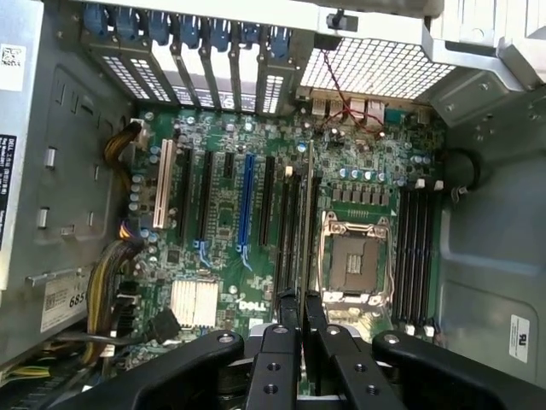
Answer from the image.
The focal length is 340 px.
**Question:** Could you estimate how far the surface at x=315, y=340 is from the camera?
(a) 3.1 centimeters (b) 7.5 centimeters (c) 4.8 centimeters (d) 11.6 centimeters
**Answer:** d

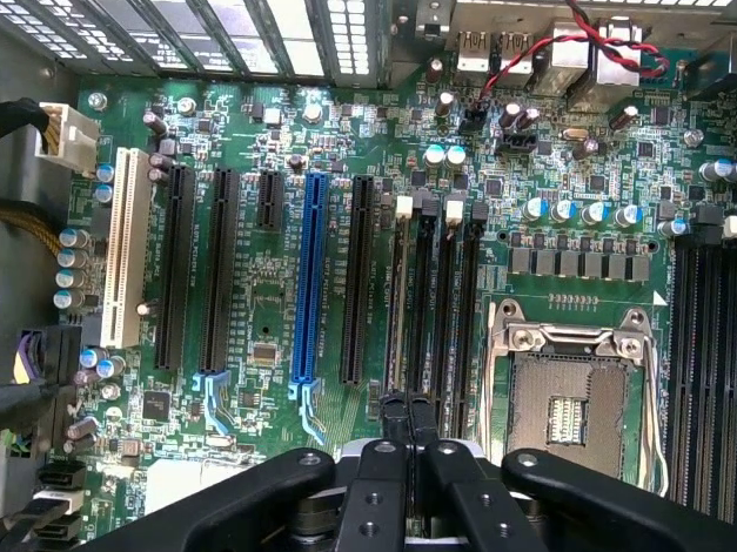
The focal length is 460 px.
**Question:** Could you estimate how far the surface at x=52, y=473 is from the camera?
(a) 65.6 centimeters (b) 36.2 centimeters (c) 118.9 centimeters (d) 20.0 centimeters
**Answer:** d

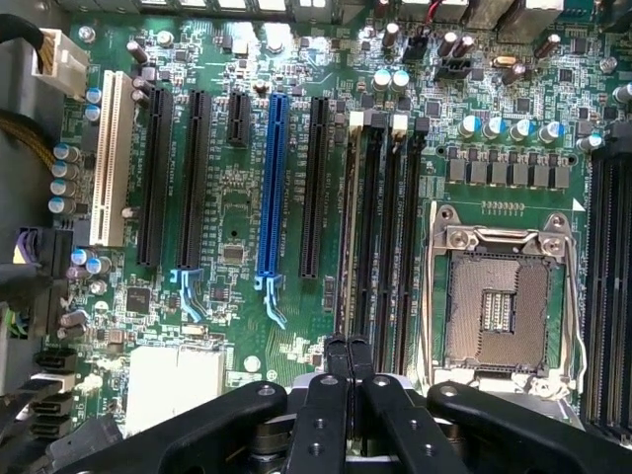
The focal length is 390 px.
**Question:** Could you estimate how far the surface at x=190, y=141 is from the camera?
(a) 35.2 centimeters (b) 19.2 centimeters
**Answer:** b

